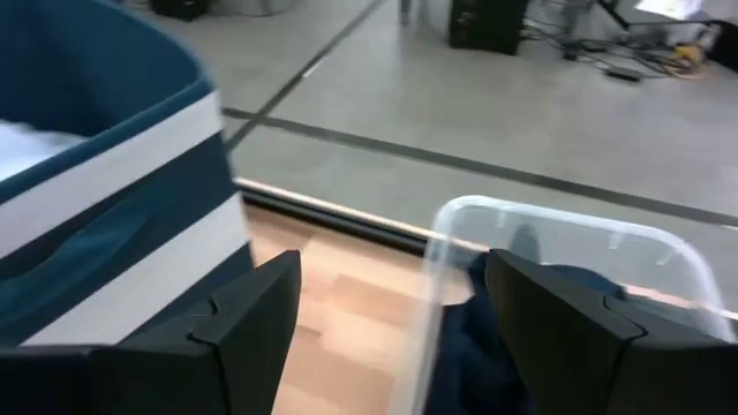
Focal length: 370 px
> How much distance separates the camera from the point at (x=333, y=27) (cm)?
About 297.3 cm.
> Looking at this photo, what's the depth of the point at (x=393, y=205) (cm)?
Around 165.4 cm.
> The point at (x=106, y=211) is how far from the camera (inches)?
Approximately 9.1 in.
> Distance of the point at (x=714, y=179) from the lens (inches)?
Roughly 65.6 in.
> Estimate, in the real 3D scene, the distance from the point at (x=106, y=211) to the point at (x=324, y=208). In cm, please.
Just about 28.5 cm.
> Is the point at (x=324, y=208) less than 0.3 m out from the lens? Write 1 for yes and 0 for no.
0
